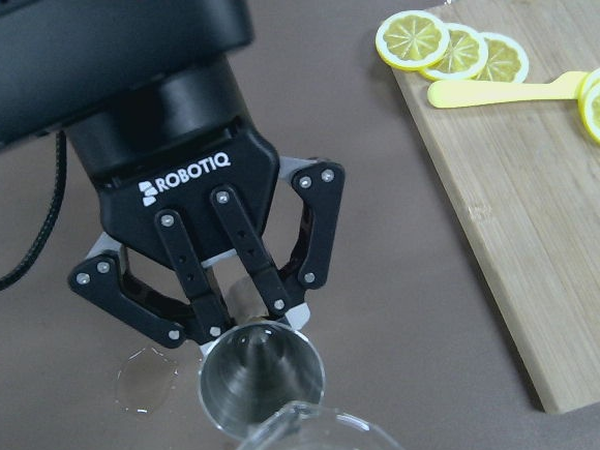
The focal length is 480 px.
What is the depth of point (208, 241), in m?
0.190
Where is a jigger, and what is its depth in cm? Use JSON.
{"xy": [262, 377], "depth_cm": 20.8}
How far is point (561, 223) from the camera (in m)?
0.345
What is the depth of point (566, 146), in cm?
36.3
